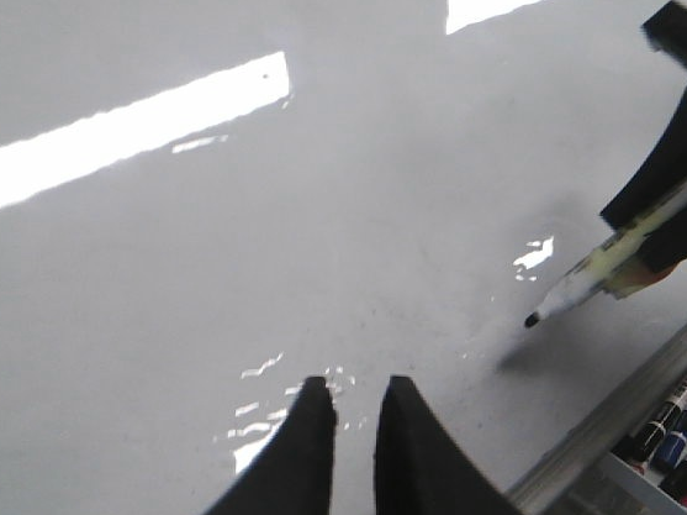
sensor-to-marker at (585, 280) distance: 10.6 in
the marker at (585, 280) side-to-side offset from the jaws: 4.1 in right
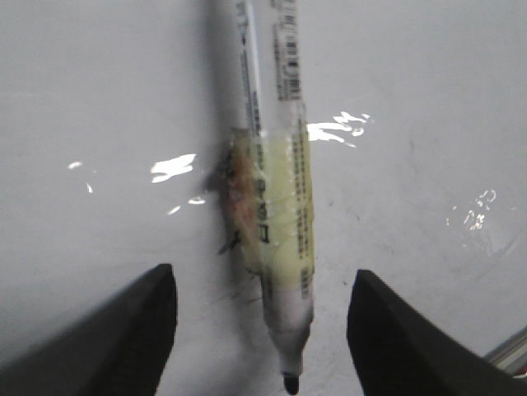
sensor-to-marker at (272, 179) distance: 4.3 in
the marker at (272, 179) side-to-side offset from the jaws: 0.1 in right
